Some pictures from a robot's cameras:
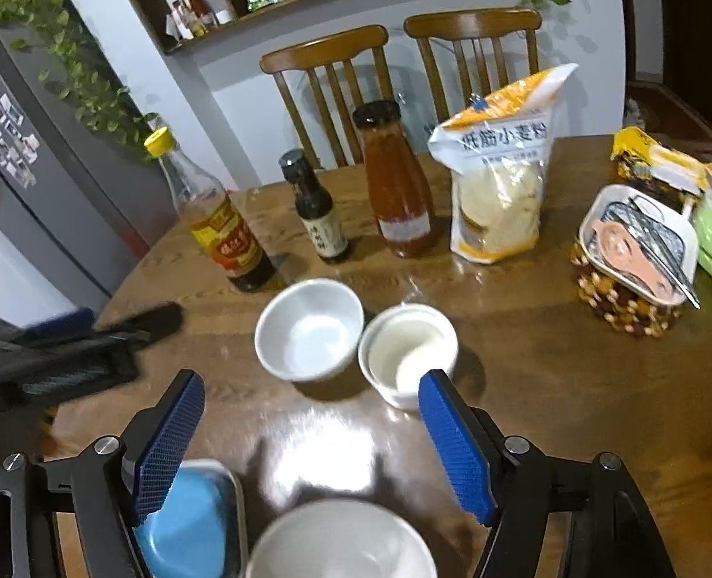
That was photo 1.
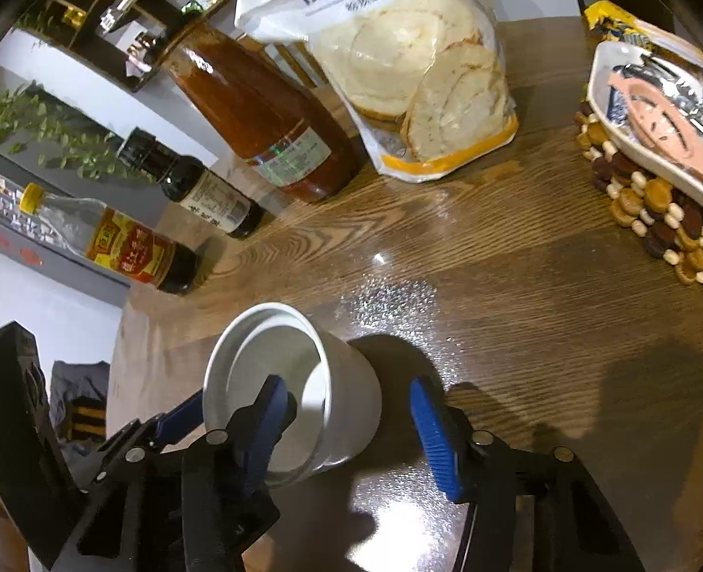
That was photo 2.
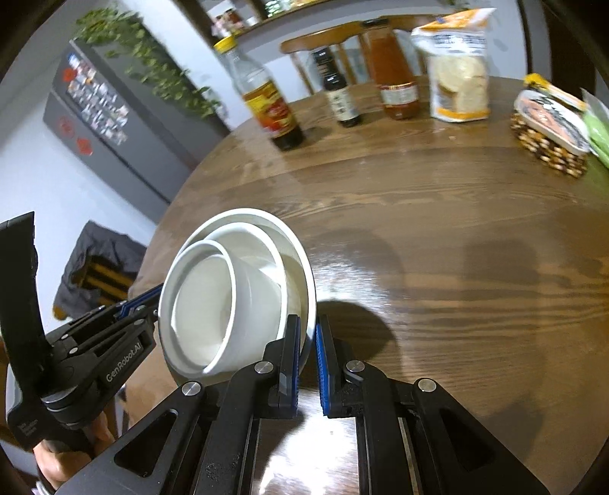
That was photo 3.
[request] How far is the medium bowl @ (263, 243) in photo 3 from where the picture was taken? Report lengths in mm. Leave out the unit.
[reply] 139
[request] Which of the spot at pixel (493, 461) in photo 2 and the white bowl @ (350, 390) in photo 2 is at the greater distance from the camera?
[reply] white bowl @ (350, 390) in photo 2
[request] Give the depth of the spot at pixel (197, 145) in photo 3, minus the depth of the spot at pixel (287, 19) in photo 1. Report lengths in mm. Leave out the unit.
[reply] 152
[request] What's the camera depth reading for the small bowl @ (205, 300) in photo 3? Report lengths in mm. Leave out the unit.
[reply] 162
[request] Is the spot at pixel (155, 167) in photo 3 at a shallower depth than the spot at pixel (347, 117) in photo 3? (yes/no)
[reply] No.
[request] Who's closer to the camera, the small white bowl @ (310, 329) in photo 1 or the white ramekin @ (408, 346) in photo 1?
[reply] white ramekin
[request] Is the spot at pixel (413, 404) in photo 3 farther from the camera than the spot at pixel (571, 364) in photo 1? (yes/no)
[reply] No.
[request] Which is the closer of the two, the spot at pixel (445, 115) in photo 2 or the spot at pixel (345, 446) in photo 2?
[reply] spot at pixel (345, 446) in photo 2
